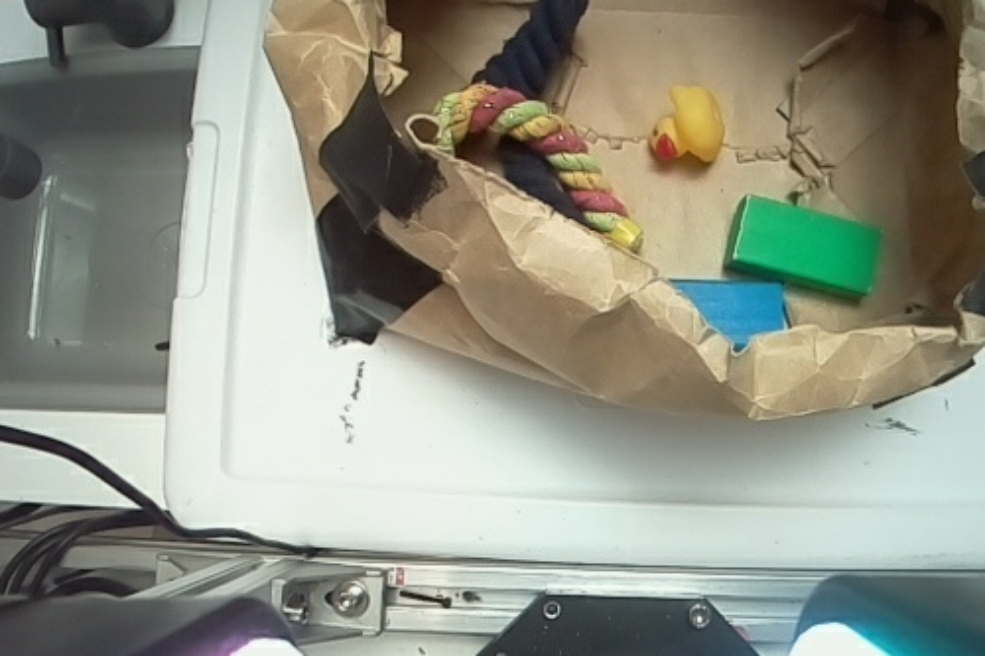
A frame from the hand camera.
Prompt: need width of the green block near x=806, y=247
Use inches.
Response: My estimate is 1.3 inches.

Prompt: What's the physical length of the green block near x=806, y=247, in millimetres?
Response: 64 millimetres.

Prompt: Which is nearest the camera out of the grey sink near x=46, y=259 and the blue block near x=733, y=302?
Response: The blue block sits closer.

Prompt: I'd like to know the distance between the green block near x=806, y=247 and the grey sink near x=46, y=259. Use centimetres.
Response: I get 39.7 centimetres.

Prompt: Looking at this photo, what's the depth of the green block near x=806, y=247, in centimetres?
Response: Depth: 27.2 centimetres.

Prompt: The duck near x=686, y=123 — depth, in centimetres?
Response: Depth: 27.3 centimetres.

